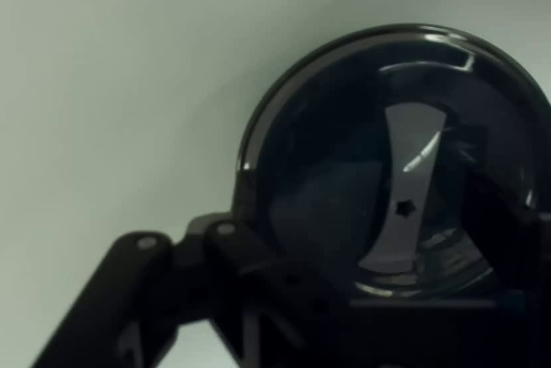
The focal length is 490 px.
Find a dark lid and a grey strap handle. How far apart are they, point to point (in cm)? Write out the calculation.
Dark lid: pixel (319, 155), depth ~ 17.9 cm
Grey strap handle: pixel (408, 182), depth ~ 17.5 cm
Difference across the image ~ 3.2 cm
Depth difference = 17.9 - 17.5 = 0.4 cm
Total distance = sqrt(difference across the image**2 + depth difference**2) = sqrt(3.2**2 + 0.4**2) = 3.2 cm
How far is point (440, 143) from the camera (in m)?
0.171
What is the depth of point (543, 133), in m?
0.165
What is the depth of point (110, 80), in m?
0.222
